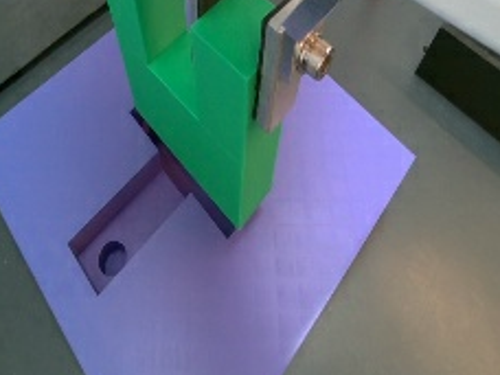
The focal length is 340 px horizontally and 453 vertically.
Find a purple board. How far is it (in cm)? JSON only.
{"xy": [200, 327], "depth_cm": 19.7}
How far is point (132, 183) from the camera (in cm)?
23.9
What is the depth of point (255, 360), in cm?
19.1
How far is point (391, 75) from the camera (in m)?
0.348
